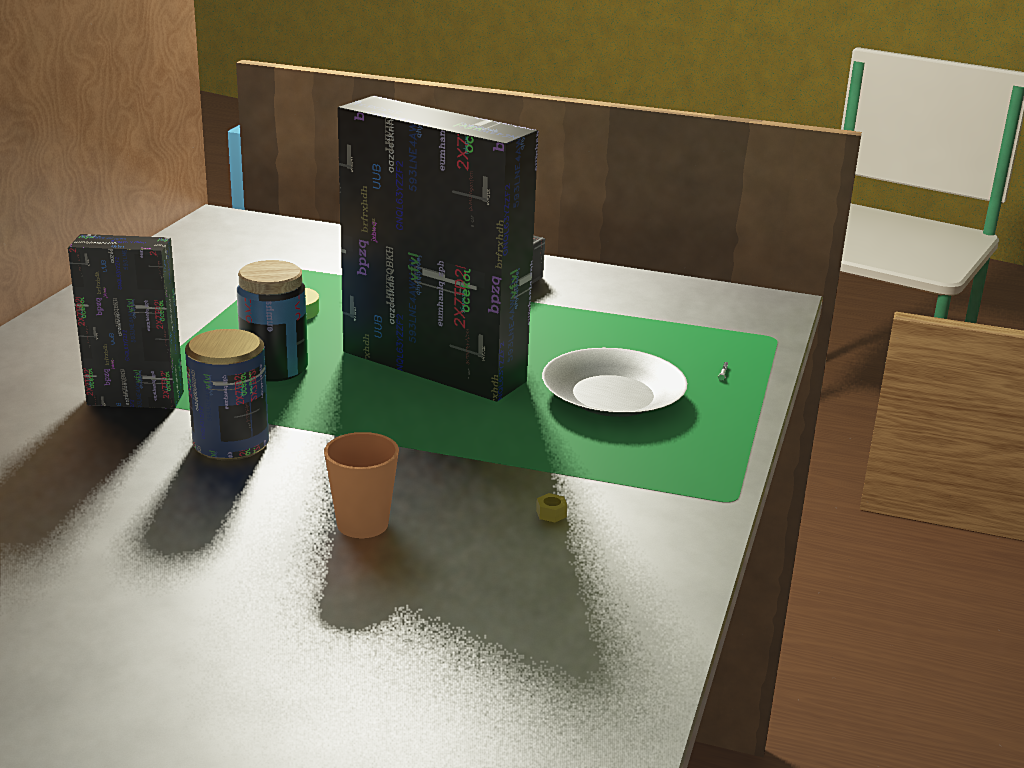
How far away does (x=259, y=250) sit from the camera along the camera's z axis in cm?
179.1

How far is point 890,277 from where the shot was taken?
9.795 feet

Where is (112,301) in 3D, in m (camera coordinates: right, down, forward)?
(-0.397, -0.082, 1.324)

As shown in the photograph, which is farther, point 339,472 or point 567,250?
point 567,250

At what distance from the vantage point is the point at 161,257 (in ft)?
4.273

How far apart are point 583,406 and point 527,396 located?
86mm

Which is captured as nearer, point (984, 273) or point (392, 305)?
point (392, 305)

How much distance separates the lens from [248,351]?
125.4cm

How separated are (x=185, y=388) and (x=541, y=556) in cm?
47.8

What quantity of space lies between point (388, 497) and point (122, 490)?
26.0 centimetres

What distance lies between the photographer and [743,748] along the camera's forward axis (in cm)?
223.0

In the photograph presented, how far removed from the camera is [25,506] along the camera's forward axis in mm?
1202

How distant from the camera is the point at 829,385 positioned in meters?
3.500

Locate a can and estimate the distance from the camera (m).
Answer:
(227, 394), 1.253 m

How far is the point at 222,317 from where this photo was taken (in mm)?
1589

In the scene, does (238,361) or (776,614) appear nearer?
(238,361)

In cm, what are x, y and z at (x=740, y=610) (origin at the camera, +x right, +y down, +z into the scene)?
(36.3, 36.0, 211.7)

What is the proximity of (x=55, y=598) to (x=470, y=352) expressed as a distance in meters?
0.509

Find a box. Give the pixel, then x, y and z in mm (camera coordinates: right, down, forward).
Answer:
(127,320), at (-385, -64, 1333)
